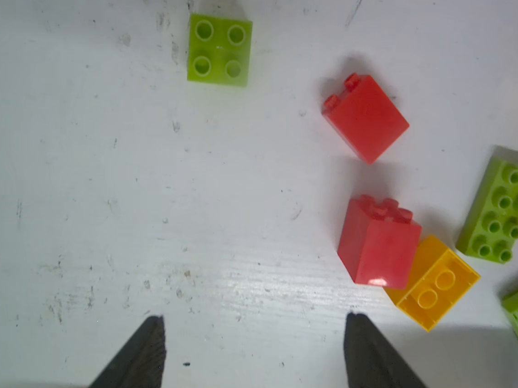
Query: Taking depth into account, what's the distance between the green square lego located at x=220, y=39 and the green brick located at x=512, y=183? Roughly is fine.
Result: 0.19 m or so.
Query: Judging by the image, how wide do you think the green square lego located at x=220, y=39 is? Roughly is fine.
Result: About 0.03 m.
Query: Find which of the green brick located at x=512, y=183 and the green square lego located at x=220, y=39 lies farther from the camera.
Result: the green brick
